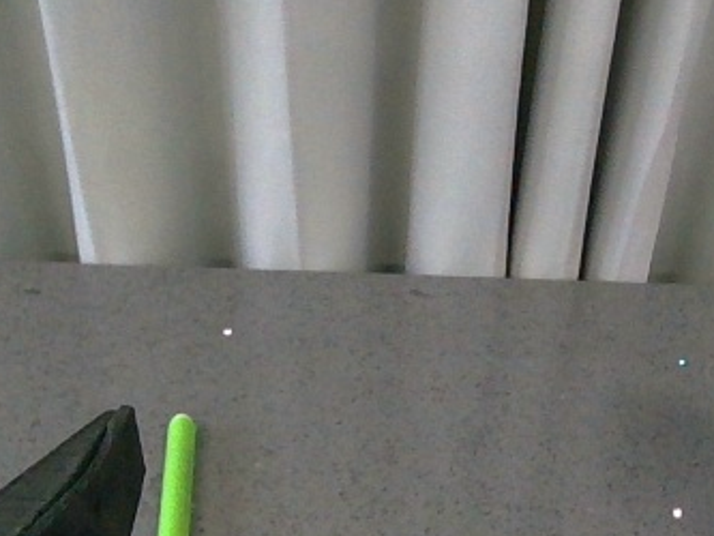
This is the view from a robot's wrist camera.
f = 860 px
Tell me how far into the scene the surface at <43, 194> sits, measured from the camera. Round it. Approximately 68 cm.
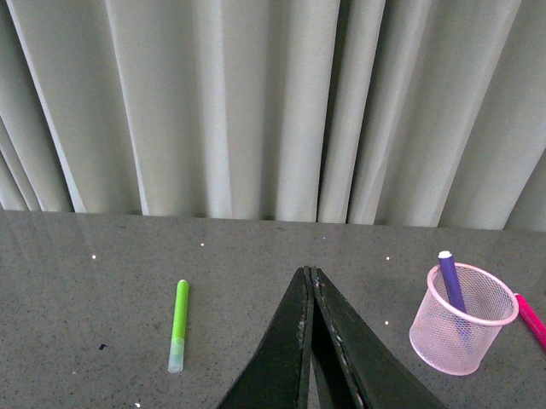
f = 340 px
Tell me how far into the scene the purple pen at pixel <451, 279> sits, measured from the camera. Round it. Approximately 38 cm.
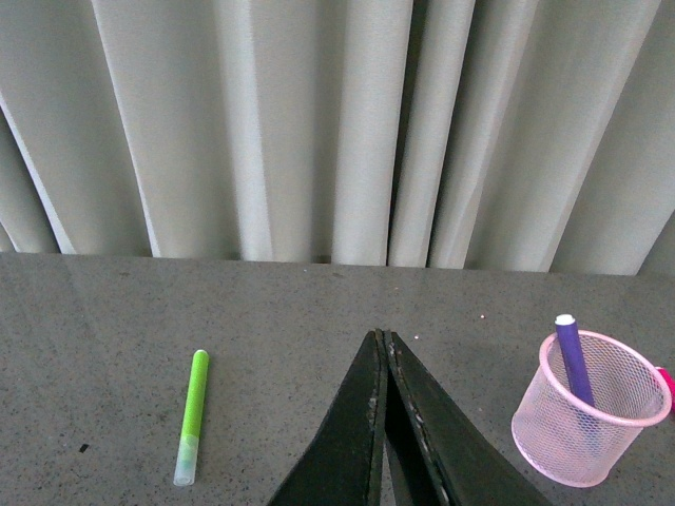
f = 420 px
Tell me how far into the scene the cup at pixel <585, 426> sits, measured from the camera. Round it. Approximately 30 cm.
